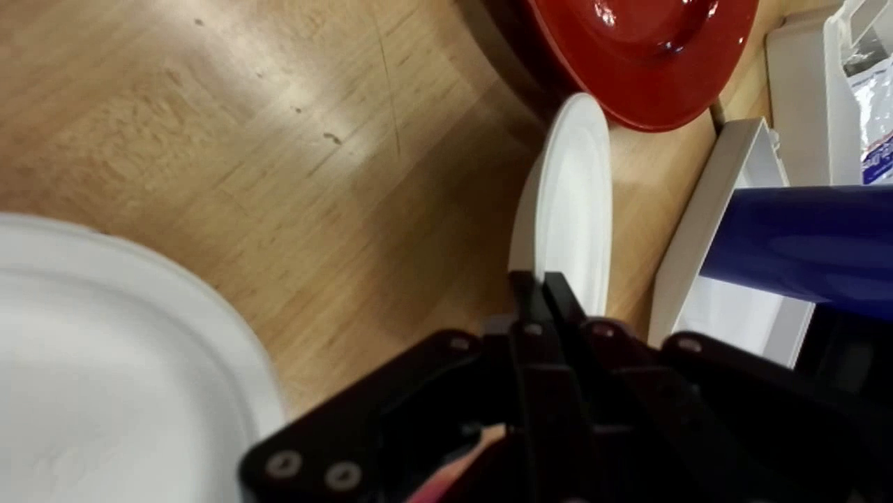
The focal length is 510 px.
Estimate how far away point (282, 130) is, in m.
0.164
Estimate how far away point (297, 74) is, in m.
0.165
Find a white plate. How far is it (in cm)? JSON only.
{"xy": [141, 404], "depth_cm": 14.1}
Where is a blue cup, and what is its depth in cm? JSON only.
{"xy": [801, 246], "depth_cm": 30.2}
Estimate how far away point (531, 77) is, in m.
0.234
